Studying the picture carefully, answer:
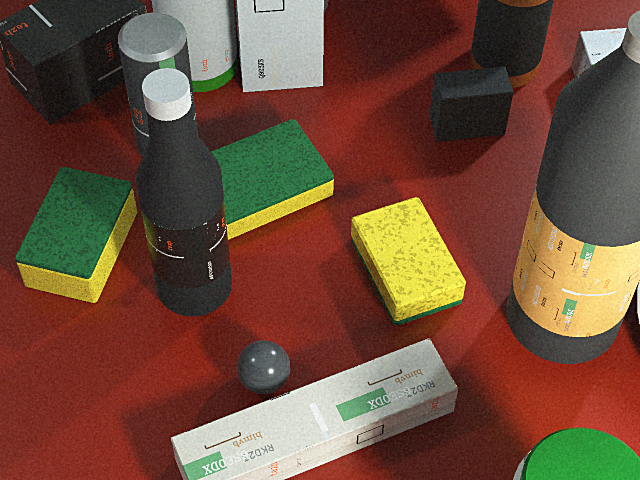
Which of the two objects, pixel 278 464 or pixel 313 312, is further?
pixel 313 312

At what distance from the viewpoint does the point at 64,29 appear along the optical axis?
1020 mm

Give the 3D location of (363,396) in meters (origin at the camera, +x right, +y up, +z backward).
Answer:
(0.031, -0.111, -0.862)

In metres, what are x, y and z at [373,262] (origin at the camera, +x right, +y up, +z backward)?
(0.041, -0.017, -0.939)

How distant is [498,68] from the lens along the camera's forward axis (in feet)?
3.354

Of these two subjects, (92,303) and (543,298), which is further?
(92,303)

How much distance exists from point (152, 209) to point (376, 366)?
0.646 feet

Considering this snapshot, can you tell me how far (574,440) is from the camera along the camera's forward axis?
2.371ft

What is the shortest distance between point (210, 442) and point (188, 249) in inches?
5.43

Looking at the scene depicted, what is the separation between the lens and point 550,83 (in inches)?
42.80

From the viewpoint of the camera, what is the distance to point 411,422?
0.879 meters

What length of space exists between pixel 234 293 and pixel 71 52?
0.251 m

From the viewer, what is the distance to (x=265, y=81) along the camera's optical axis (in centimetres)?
107.0

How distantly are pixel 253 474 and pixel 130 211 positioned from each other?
0.848ft

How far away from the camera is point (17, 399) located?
0.900 m

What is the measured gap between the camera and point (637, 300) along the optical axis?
92.7 centimetres

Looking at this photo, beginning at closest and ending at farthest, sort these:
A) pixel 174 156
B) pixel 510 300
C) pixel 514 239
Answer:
1. pixel 174 156
2. pixel 510 300
3. pixel 514 239

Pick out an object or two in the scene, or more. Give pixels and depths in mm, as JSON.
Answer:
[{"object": "ball", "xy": [263, 367], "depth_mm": 874}]
